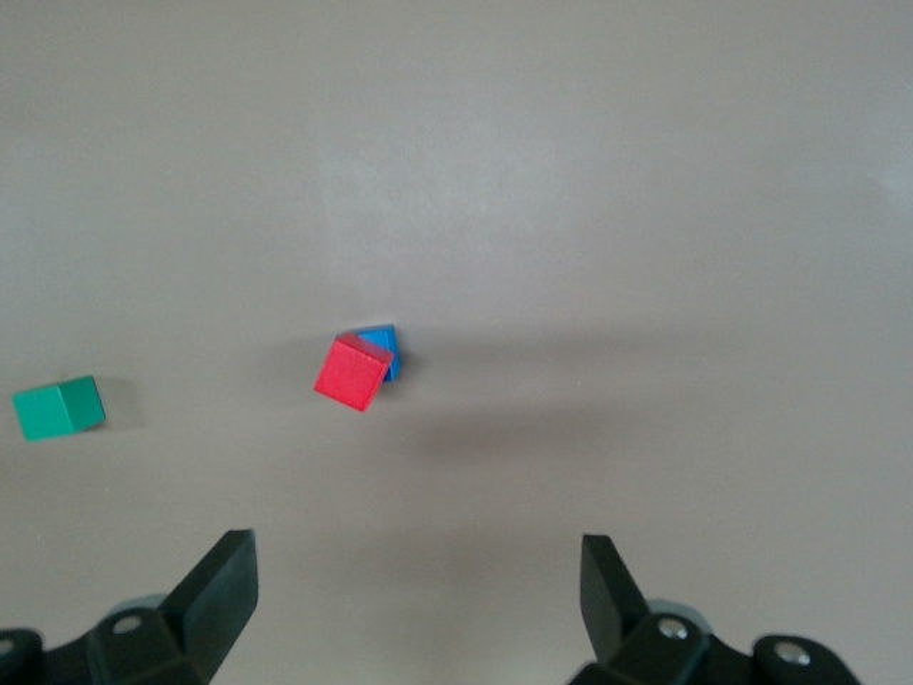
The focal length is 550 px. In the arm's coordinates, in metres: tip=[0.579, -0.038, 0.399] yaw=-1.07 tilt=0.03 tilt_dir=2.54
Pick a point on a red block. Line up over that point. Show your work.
Red block: at (357, 364)
Spot straight below the gripper: (457, 352)
Error right in the picture ≈ -0.082 m
Error up in the picture ≈ 0.005 m (measured in the arm's xy plane; from this camera angle, the point appears below the landing spot)
Picture right, in the arm's axes = (cos(yaw), sin(yaw)) = (cos(-1.07), sin(-1.07)) = (0.480, -0.877)
Picture up, in the arm's axes = (-sin(yaw), cos(yaw)) = (0.877, 0.480)
Move = error right × picture right + error up × picture up = -0.082 × (0.480, -0.877) + 0.005 × (0.877, 0.480) = (-0.035, 0.074) m
Goal = tip + move = (0.579, -0.038) + (-0.035, 0.074) = (0.544, 0.036) m
Distance to move = √((-0.035)² + 0.074²) = 0.082 m
Lined up before the move (within 0.02 m)? 0.082 ≥ 0.02, so no
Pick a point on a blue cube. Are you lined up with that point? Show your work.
Blue cube: at (381, 336)
Spot straight below the gripper: (457, 352)
Error right in the picture ≈ -0.069 m
Error up in the picture ≈ 0.023 m
Picture right, in the arm's axes = (cos(yaw), sin(yaw)) = (cos(-1.07), sin(-1.07)) = (0.480, -0.877)
Picture up, in the arm's axes = (-sin(yaw), cos(yaw)) = (0.877, 0.480)
Move = error right × picture right + error up × picture up = -0.069 × (0.480, -0.877) + 0.023 × (0.877, 0.480) = (-0.013, 0.072) m
Goal = tip + move = (0.579, -0.038) + (-0.013, 0.072) = (0.566, 0.034) m
Distance to move = √((-0.013)² + 0.072²) = 0.073 m
Lined up (within 0.02 m)? 0.073 ≥ 0.02, so no
